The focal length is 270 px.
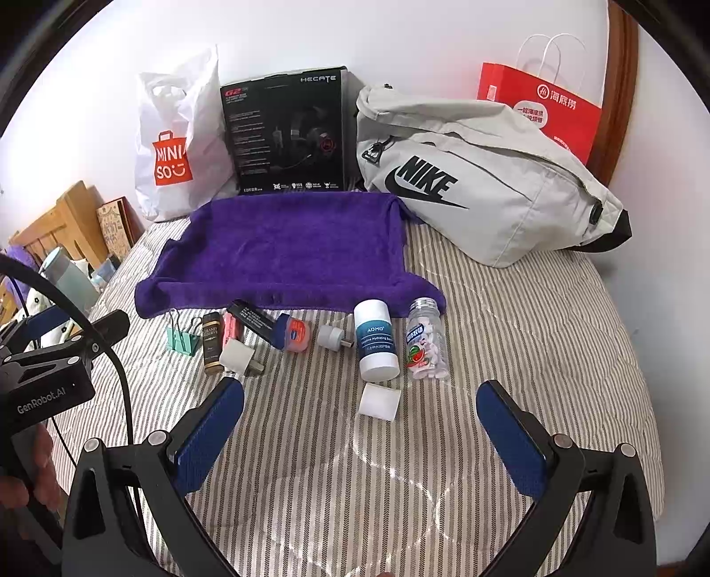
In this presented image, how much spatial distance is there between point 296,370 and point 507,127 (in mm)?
395

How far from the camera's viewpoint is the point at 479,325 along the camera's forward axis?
29.2 cm

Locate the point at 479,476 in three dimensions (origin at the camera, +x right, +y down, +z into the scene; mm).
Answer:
(105, 153, 187)

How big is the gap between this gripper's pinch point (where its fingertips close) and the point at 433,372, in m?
0.131

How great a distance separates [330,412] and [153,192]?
51.4 cm

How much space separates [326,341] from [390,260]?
13.6cm

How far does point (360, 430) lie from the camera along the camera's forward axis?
22.1 centimetres

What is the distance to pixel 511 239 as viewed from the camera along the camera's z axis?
30.0cm

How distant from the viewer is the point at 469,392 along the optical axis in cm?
24.2

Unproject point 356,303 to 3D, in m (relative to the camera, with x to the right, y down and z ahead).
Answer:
(-0.005, 0.002, 0.290)

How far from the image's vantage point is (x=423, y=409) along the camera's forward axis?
0.234m

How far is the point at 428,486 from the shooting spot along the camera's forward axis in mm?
186

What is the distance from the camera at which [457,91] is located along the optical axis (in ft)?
1.213

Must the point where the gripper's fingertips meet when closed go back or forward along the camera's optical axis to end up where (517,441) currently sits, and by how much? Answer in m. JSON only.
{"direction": "back", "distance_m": 0.060}

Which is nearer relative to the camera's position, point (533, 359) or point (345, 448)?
point (345, 448)

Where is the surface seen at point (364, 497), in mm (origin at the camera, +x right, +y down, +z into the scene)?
(3, 159, 182)

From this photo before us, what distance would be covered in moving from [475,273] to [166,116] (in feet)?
1.870

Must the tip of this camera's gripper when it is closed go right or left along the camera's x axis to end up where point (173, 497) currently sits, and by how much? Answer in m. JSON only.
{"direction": "left", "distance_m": 0.047}

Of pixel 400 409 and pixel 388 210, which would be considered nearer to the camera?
pixel 400 409

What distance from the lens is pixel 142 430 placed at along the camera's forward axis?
0.201 metres

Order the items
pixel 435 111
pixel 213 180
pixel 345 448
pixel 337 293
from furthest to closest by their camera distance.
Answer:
pixel 213 180, pixel 435 111, pixel 337 293, pixel 345 448

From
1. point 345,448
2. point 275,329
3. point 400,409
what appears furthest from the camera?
point 275,329

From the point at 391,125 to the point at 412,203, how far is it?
0.130m

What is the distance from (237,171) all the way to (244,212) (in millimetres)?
107

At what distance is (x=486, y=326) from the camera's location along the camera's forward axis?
0.952 ft

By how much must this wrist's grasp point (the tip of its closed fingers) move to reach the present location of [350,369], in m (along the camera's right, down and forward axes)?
(-0.011, 0.030, 0.132)

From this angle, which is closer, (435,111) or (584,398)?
(584,398)
